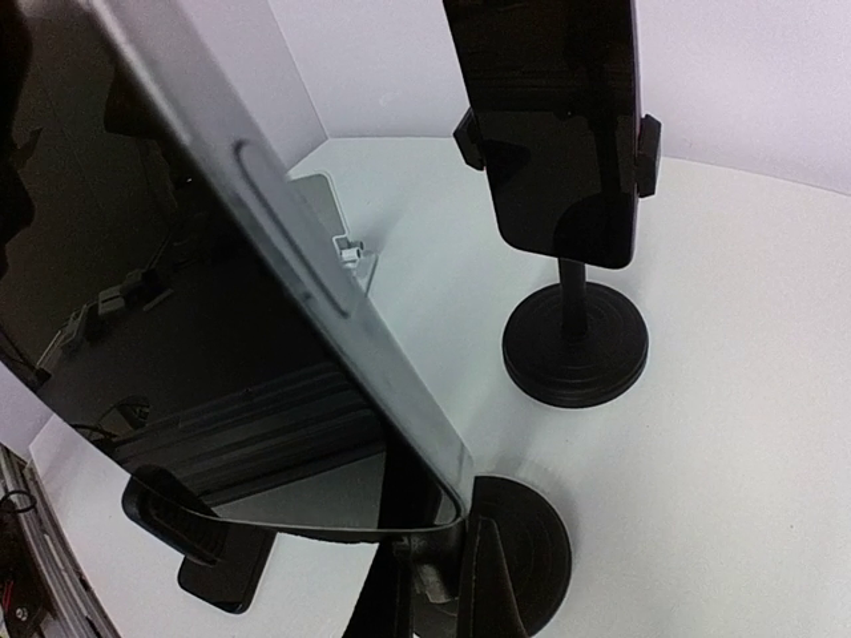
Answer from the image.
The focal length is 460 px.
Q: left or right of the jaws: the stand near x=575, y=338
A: right
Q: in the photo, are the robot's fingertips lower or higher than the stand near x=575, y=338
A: lower
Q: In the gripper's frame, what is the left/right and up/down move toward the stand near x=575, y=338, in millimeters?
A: 119 to the right, 66 down
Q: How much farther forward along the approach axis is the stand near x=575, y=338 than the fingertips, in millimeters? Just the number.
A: 219
